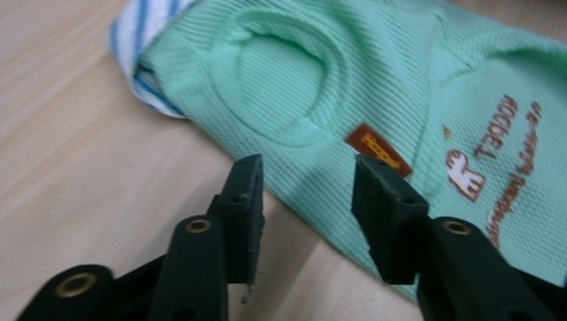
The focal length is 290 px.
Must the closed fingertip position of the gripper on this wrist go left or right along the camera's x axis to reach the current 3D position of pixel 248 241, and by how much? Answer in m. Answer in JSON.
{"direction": "left", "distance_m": 0.019}

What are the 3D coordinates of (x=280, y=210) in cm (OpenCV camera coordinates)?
(-0.1, 2.2, 12.5)

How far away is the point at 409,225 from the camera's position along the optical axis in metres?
0.070

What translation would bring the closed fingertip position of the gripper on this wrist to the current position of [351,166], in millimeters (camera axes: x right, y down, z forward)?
(19, -4, 14)

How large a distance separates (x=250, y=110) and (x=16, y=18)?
126 mm

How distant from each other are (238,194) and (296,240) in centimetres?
5.5

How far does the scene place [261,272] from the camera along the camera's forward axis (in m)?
0.115

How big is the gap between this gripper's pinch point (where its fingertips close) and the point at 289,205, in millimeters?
19

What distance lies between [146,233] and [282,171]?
6.0 cm

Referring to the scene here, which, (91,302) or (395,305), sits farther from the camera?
(395,305)

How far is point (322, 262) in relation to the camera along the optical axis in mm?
119

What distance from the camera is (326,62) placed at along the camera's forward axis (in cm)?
13.9

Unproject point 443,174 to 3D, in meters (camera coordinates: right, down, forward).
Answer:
(0.072, 0.007, 0.128)

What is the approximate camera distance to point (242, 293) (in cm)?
11.2

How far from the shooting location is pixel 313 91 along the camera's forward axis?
140 mm

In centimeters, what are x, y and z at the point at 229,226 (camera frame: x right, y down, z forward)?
(-1.3, 1.7, 7.2)

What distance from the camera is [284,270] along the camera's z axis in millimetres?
116

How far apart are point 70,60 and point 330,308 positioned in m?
0.162

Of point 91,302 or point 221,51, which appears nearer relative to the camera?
point 91,302

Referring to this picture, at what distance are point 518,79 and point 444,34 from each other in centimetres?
5.0

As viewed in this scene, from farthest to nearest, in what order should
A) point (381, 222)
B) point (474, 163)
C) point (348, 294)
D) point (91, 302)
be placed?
point (474, 163), point (348, 294), point (381, 222), point (91, 302)

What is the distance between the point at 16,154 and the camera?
11.9cm

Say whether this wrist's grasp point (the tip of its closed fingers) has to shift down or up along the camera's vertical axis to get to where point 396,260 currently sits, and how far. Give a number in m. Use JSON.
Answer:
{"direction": "down", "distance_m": 0.019}

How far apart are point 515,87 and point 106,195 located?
214 millimetres

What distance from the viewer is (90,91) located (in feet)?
0.435

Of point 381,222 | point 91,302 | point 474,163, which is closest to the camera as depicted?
point 91,302

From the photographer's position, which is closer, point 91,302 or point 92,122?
point 91,302
